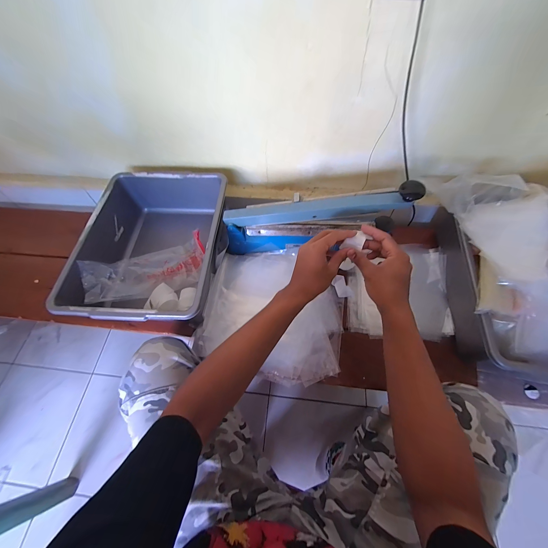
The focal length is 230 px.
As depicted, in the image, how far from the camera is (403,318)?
0.349 m

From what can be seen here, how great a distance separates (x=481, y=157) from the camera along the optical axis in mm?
519

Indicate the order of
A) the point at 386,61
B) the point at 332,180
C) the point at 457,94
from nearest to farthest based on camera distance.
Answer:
the point at 386,61, the point at 457,94, the point at 332,180

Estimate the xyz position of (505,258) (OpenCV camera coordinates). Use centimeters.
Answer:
(41.6, -2.7, 41.7)

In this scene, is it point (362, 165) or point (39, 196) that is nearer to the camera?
point (362, 165)

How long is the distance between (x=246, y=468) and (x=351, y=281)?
441mm

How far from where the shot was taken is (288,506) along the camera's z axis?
0.421 metres

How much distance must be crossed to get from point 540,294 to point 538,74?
39.0 cm

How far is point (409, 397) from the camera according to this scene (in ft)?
1.056

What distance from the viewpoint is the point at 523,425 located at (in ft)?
2.260

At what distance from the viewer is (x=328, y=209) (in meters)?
0.495

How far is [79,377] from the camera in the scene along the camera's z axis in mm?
802

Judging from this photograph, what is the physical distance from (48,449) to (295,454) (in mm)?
739

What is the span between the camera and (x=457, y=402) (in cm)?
35.1

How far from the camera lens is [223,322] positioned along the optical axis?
0.549 metres

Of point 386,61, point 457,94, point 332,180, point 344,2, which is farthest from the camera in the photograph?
point 332,180

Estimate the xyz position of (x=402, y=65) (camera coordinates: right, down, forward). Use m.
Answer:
(0.221, -0.358, 0.399)

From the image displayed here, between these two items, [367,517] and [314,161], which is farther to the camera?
[314,161]

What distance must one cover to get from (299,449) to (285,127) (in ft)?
2.793

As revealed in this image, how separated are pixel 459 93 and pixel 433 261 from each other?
34.7cm

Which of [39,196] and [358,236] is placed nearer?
[358,236]

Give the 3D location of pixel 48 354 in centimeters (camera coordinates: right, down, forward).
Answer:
(-82.1, 29.2, 84.7)

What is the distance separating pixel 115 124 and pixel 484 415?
1172 mm
